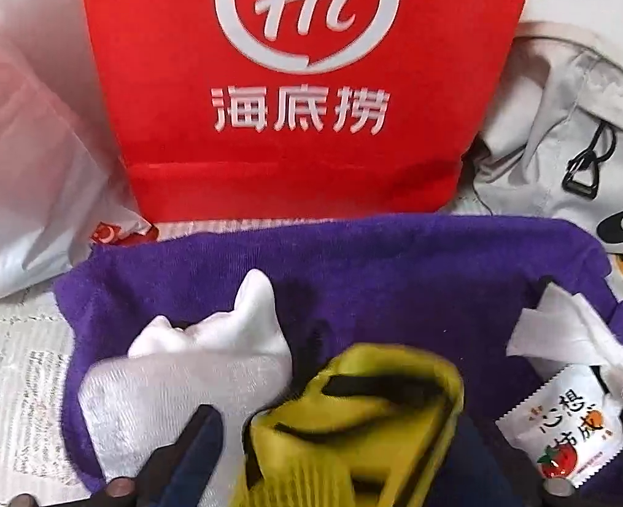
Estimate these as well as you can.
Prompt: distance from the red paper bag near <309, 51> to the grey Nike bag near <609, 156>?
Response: Approx. 22.9 centimetres

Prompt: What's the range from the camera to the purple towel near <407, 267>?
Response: Approx. 23.5 centimetres

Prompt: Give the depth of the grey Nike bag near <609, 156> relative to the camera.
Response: Approx. 21.5 centimetres

